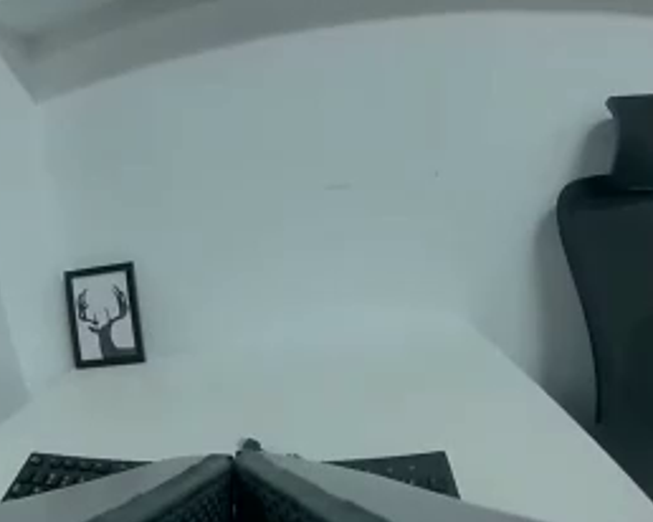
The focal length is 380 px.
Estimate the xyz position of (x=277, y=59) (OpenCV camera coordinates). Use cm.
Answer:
(-7.8, -36.5, 64.2)

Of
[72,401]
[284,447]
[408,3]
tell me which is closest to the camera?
[284,447]

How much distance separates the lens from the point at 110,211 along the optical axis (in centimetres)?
66.6

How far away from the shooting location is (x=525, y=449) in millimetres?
379

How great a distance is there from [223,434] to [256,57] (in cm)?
62.3

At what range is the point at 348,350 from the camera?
0.674m

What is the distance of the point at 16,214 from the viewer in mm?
549

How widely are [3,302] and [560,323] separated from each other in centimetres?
104.9

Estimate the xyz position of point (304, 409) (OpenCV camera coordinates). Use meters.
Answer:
(-0.025, 0.200, 0.498)

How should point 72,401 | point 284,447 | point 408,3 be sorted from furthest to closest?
1. point 408,3
2. point 72,401
3. point 284,447

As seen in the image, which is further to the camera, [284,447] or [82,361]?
[82,361]

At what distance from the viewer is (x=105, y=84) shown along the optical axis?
62.7 centimetres

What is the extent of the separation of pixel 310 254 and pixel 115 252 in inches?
15.23

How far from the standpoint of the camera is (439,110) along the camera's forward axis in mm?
671

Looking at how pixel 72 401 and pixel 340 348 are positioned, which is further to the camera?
pixel 340 348

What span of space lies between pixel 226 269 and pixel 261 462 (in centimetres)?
62.4

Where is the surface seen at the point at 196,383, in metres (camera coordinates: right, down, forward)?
(-0.208, 0.203, 0.582)

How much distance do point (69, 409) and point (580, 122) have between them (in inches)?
41.24

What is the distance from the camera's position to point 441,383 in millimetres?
533

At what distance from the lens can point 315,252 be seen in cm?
70.0

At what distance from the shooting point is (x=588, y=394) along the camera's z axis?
0.783 metres

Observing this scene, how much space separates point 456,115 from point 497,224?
211mm

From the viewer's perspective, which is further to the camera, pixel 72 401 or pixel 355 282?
pixel 355 282
